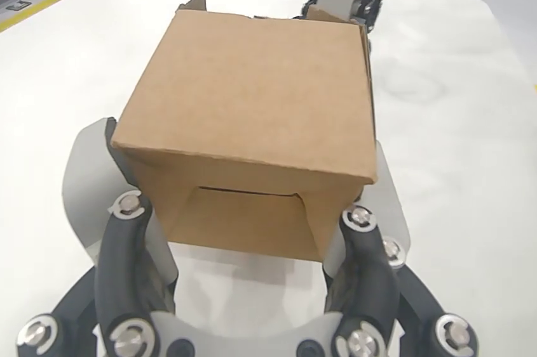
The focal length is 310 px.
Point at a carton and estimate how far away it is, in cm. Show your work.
Pixel: (249, 98)
Edge pixels: (117, 122), (375, 146)
Apparent span = √((375 - 117)² + (146 - 122)²) = 259 px
Real span ≈ 8.2 cm
Distance from the camera = focal length · real span / apparent span = 310 · 8.2 / 259 = 9.8 cm
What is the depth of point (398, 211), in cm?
9.5
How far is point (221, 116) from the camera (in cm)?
9.8
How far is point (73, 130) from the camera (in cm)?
24.1
